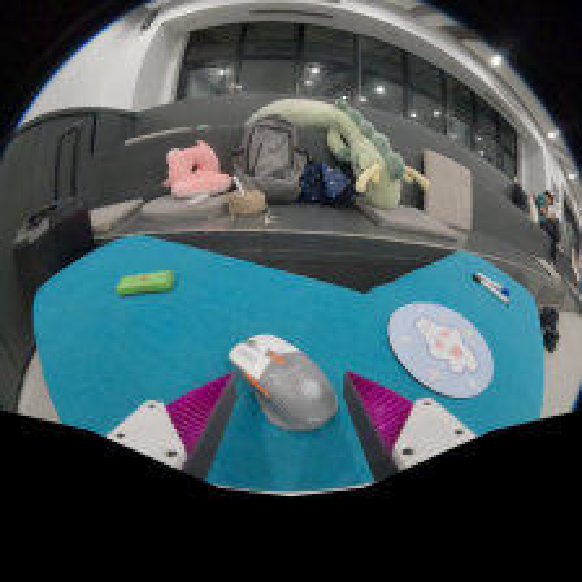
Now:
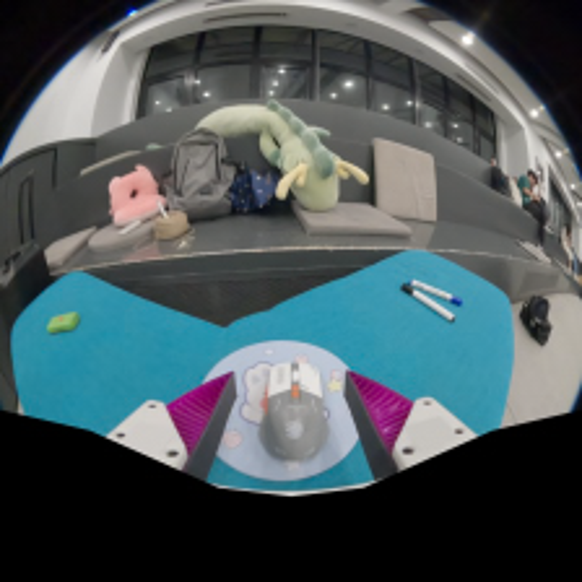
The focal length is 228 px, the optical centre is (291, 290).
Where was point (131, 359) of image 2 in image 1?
[288, 318]
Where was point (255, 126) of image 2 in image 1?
[325, 121]
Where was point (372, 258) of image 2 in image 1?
[437, 254]
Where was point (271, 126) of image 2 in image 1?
[341, 124]
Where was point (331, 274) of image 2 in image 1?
[404, 264]
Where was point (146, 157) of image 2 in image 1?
[209, 134]
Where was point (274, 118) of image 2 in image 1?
[344, 117]
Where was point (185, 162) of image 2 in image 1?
[258, 144]
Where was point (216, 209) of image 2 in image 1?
[289, 193]
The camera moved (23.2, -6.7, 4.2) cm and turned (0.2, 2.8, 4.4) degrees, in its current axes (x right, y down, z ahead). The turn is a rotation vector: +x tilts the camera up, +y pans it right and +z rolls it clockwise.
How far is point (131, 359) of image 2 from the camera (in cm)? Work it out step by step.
Same point in image 1: (288, 318)
Lens distortion: too large to triangulate
Depth ≈ 27.6 cm
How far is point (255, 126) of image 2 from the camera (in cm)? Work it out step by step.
Same point in image 1: (325, 121)
Lens distortion: too large to triangulate
Depth ≈ 87.7 cm
